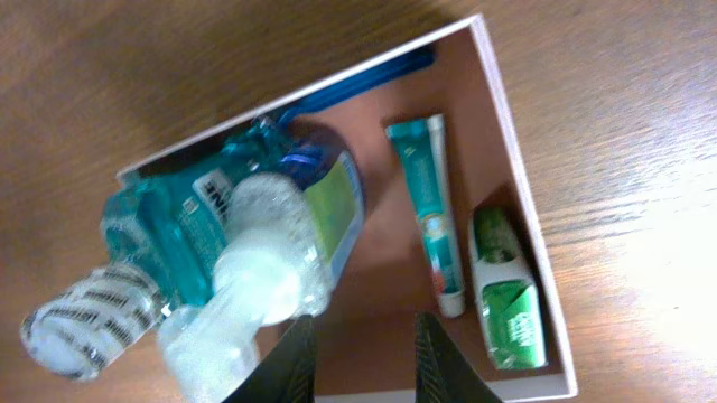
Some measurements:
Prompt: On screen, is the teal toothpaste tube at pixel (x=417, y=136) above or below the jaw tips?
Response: In the picture, the teal toothpaste tube at pixel (x=417, y=136) is above the jaw tips.

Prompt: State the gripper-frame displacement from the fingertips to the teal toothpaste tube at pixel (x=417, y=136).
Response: The move is 38 mm to the right, 12 mm up and 156 mm forward.

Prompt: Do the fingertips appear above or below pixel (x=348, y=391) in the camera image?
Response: The fingertips appear above pixel (x=348, y=391) in the camera image.

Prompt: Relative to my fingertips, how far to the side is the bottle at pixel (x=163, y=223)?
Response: My estimate is 83 mm to the left.

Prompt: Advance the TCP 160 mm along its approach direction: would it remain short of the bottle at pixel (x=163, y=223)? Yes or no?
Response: no

